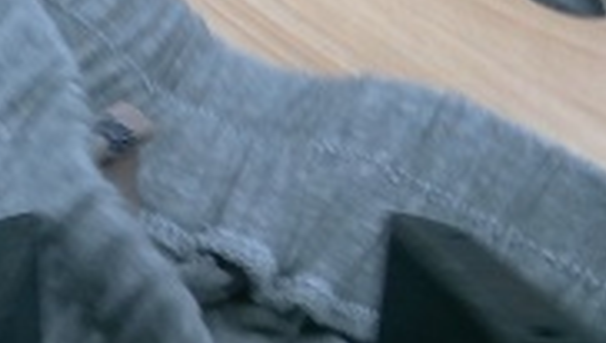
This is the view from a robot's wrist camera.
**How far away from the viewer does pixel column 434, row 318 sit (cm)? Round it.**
~9 cm

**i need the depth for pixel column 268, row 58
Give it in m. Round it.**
~0.18 m

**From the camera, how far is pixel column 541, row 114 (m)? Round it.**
~0.20 m

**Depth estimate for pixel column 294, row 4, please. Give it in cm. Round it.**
~20 cm

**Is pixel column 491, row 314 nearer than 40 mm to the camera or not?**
no

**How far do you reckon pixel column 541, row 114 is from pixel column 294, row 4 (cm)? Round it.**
~7 cm

